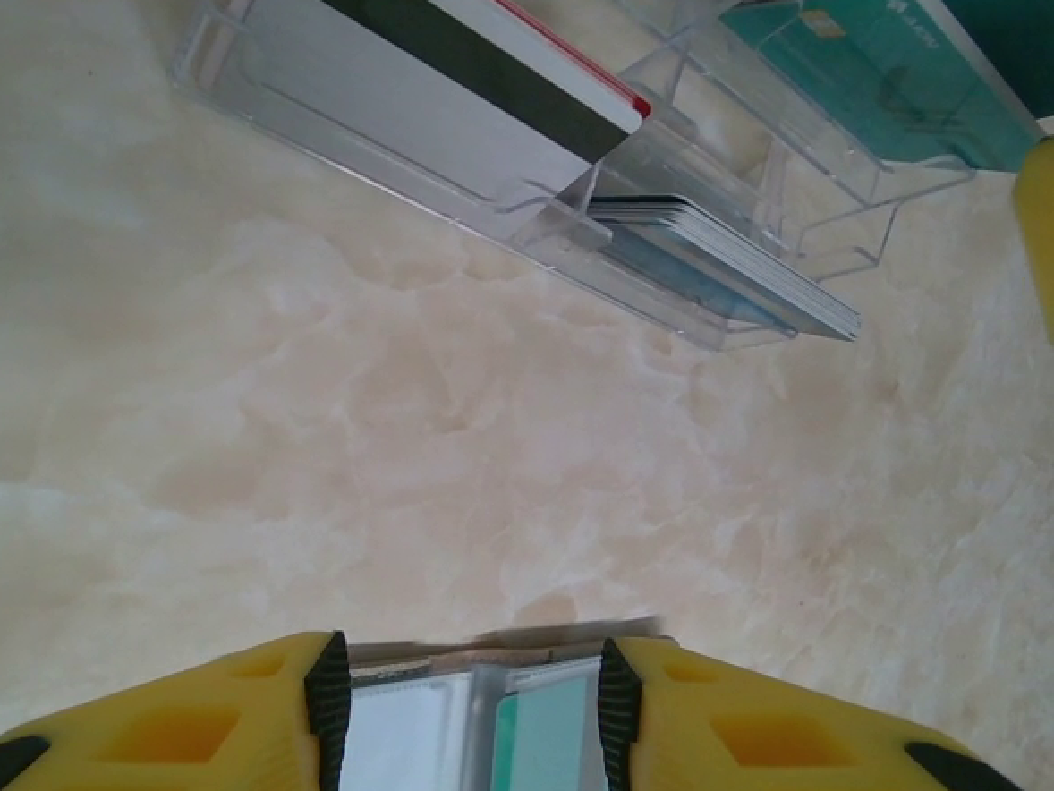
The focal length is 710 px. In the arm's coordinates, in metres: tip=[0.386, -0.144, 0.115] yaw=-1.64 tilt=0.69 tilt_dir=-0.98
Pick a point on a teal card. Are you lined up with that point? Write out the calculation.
Teal card: pixel (884, 67)
Spot straight below the gripper: (256, 528)
Gap right in the image ≈ 0.127 m
Gap up in the image ≈ 0.114 m
Image right, in the arm's axes = (cos(yaw), sin(yaw)) = (cos(-1.64), sin(-1.64)) = (-0.069, -0.998)
Image up, in the arm's axes = (-sin(yaw), cos(yaw)) = (0.998, -0.069)
Move = gap right · image right + gap up · image up = 0.127 · (-0.069, -0.998) + 0.114 · (0.998, -0.069) = (0.105, -0.135) m
New position = tip + move = (0.386, -0.144) + (0.105, -0.135) = (0.491, -0.279) m
Length of the move = √(0.105² + (-0.135)²) = 0.171 m
Lined up (within 0.02 m)? 0.171 ≥ 0.02, so no
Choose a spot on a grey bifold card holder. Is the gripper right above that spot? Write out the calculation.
Grey bifold card holder: pixel (419, 739)
Spot straight below the gripper: (256, 528)
Gap right in the image ≈ 0.044 m
Gap up in the image ≈ -0.064 m
Image right, in the arm's axes = (cos(yaw), sin(yaw)) = (cos(-1.64), sin(-1.64)) = (-0.069, -0.998)
Image up, in the arm's axes = (-sin(yaw), cos(yaw)) = (0.998, -0.069)
Move = gap right · image right + gap up · image up = 0.044 · (-0.069, -0.998) + (-0.064) · (0.998, -0.069) = (-0.067, -0.039) m
New position = tip + move = (0.386, -0.144) + (-0.067, -0.039) = (0.319, -0.183) m
Length of the move = √((-0.067)² + (-0.039)²) = 0.078 m
Lined up (within 0.02 m)? 0.078 ≥ 0.02, so no
